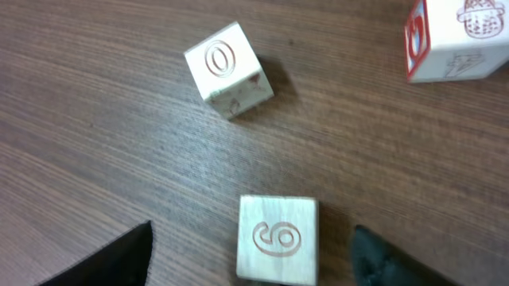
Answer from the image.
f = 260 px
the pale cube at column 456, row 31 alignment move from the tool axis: right 7.9cm / up 6.9cm
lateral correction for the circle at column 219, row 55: left
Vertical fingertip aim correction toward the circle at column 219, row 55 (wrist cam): up
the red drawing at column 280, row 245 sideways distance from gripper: right 1.1cm
